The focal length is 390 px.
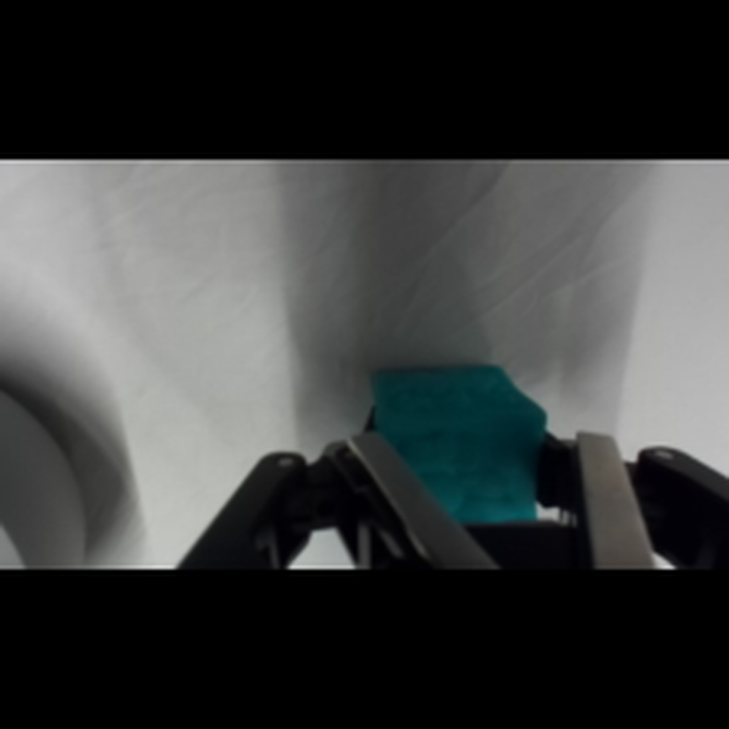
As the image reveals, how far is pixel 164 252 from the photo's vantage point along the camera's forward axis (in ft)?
0.520

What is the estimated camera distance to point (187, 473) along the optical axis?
7.35 inches

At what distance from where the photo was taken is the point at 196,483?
18.8cm

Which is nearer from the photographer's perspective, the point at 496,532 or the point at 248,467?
the point at 496,532

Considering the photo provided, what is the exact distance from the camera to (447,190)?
151 millimetres

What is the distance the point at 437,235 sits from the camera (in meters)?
0.156

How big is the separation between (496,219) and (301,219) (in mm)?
76

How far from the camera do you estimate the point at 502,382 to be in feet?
0.485

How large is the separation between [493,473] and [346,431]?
7.3 centimetres

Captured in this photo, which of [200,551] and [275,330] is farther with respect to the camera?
[275,330]

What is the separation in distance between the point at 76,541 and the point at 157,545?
43 mm

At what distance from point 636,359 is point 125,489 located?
0.241 meters

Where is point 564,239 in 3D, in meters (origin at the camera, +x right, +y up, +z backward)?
(0.079, 0.052, -0.156)

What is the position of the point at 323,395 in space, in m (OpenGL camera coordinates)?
(-0.019, -0.012, -0.175)

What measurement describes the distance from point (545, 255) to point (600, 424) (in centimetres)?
8.1

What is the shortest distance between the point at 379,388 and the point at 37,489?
13.0 centimetres

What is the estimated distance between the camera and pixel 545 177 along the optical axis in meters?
0.149

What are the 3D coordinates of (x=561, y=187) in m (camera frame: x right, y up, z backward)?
(0.075, 0.070, -0.150)

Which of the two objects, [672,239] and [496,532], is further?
[672,239]

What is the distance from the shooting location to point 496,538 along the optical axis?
83mm

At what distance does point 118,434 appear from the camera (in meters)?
0.182
